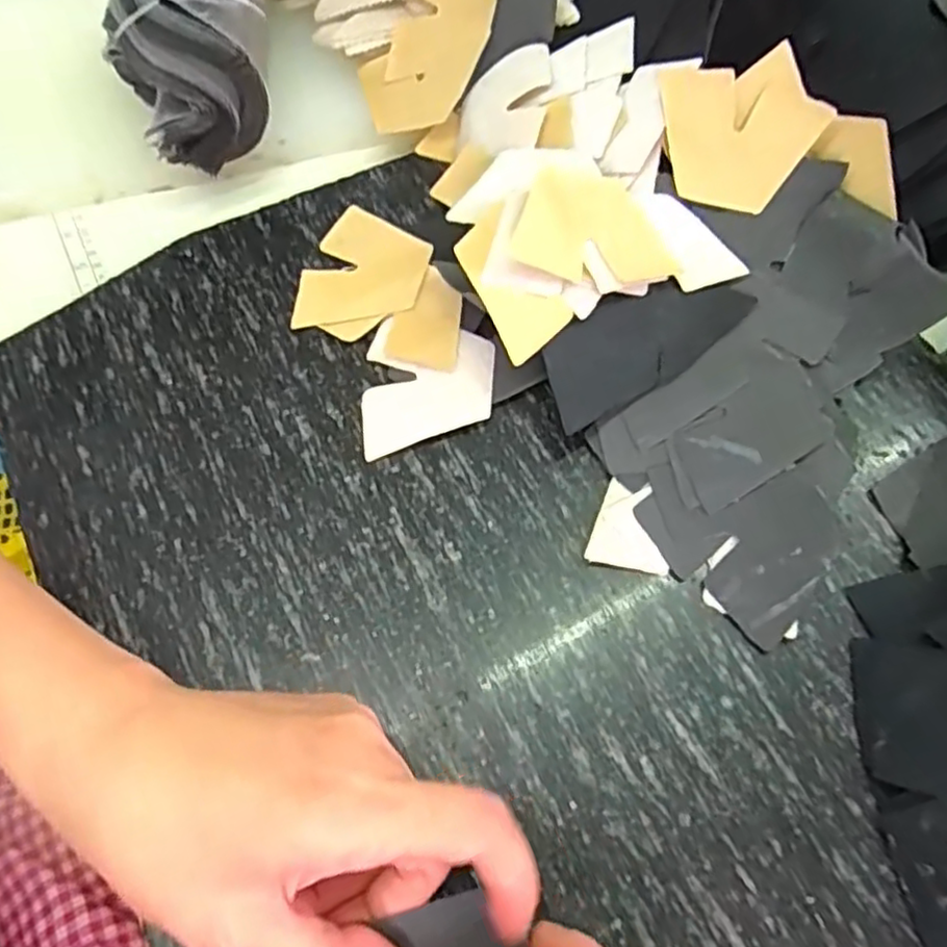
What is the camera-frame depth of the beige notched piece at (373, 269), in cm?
34.5
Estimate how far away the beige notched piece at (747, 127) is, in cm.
33.5
